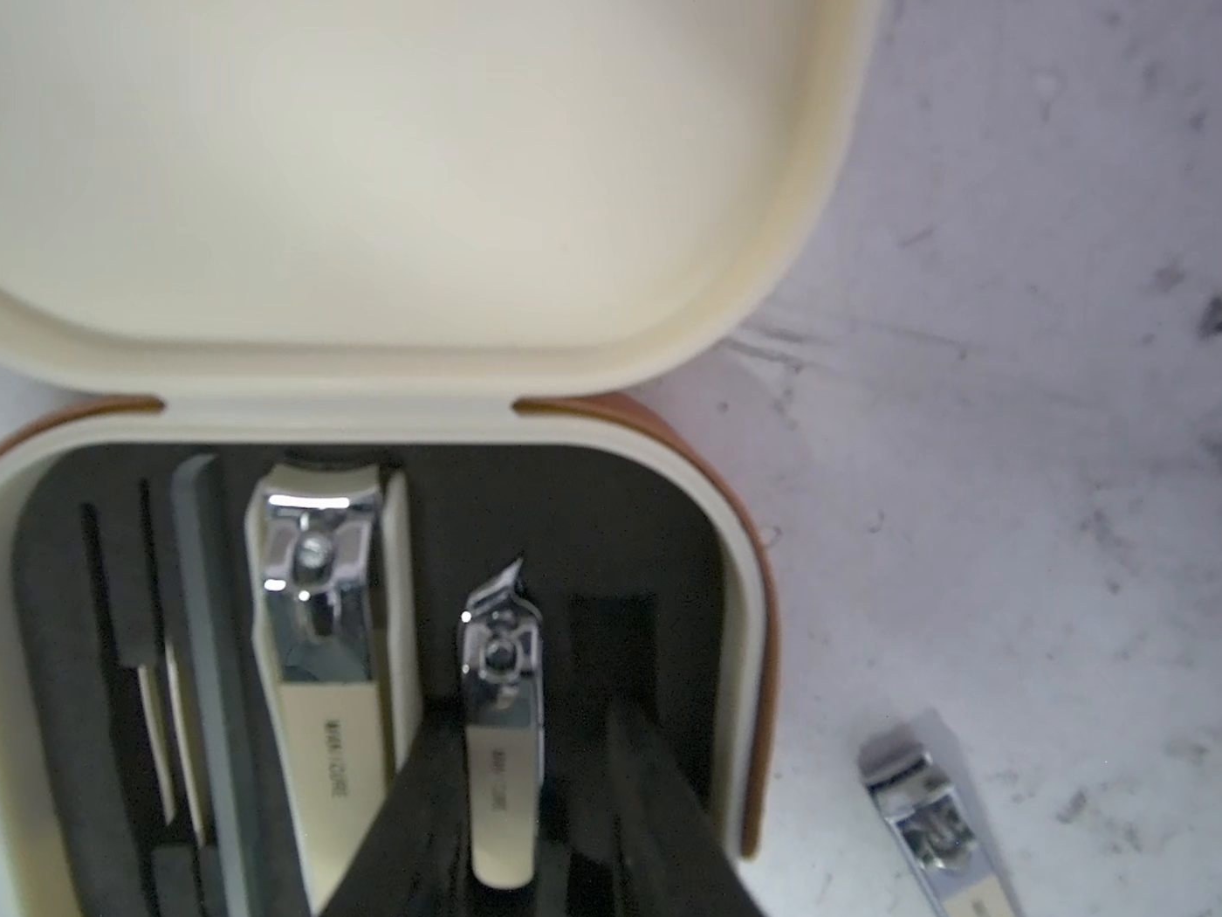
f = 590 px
Q: After rotating the image 360 degrees, is the small cream-handled clipper located at (498, 620) on the right or left of the slim silver nail clipper located at (911, 791)?
A: Left.
Q: If the image were cropped to keep only x >= width / 2, would the part of the cream case located at (312, 165) be cut out?
A: Yes.
Q: Does the small cream-handled clipper located at (498, 620) sit sideways between the slim silver nail clipper located at (911, 791) and the image's right edge?
A: No.
